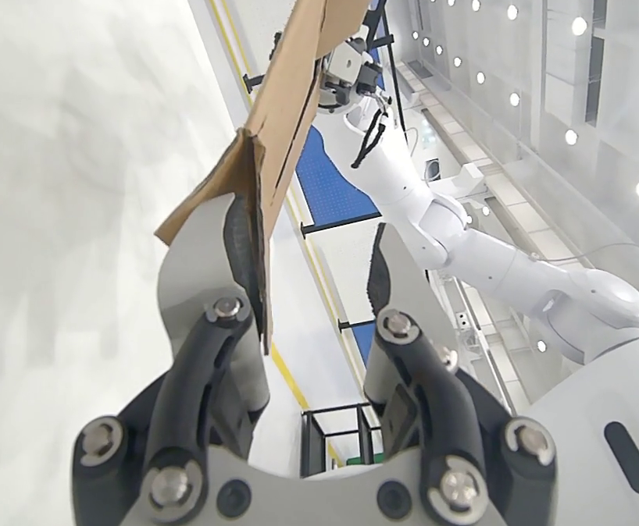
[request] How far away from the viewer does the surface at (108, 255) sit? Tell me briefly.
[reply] The camera depth at the surface at (108, 255) is 0.9 ft.
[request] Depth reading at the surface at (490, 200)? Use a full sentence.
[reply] Seen from the camera, the surface at (490, 200) lies at a depth of 19.4 ft.
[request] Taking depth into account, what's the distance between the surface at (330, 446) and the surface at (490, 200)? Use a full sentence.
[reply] The direct distance between the surface at (330, 446) and the surface at (490, 200) works out to 15.3 ft.
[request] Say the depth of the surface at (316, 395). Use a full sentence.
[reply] Measured from the camera, the surface at (316, 395) is 9.6 ft away.
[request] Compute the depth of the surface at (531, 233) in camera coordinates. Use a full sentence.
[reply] The camera is separated from the surface at (531, 233) by 16.8 ft.
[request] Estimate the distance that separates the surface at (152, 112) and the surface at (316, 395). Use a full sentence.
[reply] Measured in 3D, the distance from the surface at (152, 112) to the surface at (316, 395) is 9.2 ft.
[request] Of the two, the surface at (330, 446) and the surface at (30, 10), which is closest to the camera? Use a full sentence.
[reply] Of the surface at (330, 446) and the surface at (30, 10), the camera is closer to the surface at (30, 10).
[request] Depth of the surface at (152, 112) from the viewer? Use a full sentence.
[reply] Relative to the camera, the surface at (152, 112) sits at a depth of 1.2 ft.
